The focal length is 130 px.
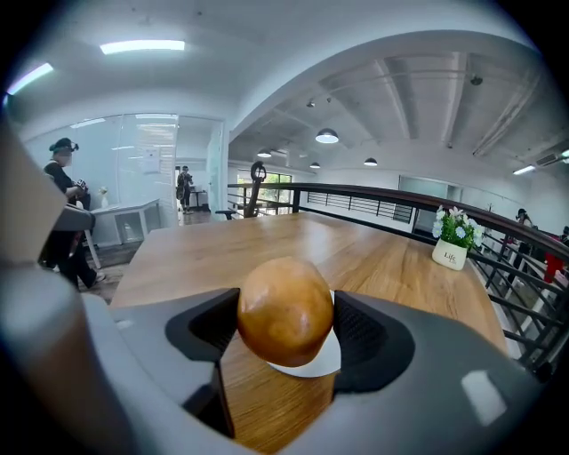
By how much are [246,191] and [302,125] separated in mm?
3151

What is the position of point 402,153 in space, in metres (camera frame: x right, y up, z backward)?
(3.672, 2.279, -3.098)

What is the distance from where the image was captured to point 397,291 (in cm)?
21.6

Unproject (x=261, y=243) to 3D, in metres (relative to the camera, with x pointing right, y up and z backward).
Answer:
(-0.075, -0.059, -0.424)

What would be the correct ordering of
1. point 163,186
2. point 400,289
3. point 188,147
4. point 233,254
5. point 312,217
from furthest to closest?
point 188,147 > point 163,186 > point 312,217 > point 233,254 > point 400,289

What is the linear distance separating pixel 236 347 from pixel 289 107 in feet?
13.633

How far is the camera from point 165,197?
2.008 m

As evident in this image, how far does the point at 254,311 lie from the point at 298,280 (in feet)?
0.105

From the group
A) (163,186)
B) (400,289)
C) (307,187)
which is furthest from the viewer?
(163,186)

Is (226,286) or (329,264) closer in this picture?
(226,286)

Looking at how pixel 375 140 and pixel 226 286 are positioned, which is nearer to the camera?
pixel 226 286

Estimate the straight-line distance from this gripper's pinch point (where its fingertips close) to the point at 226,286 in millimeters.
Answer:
172

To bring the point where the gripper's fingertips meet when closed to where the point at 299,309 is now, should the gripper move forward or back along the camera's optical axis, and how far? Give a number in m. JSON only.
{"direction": "back", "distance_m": 0.040}

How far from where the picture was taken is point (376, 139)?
11.683 ft

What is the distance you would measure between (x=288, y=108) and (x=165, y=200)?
3.593 metres

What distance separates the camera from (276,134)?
4416mm

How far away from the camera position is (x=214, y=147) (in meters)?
2.654

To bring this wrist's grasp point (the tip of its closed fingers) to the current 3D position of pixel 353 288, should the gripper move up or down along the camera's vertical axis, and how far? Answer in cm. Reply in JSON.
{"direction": "down", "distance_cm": 7.4}

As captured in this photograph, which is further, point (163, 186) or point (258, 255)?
point (163, 186)

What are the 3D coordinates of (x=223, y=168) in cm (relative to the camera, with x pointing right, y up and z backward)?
(-129.0, 120.1, -253.3)

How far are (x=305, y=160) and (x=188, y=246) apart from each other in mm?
5822

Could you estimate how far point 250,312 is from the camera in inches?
2.71

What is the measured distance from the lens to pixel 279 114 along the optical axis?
3.075 meters

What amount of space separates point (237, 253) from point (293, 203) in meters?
1.018

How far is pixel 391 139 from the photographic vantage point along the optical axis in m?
3.209

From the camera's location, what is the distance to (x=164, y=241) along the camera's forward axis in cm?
37.1

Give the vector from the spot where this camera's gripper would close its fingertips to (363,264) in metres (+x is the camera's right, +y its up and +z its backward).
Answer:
(0.219, -0.052, -0.221)
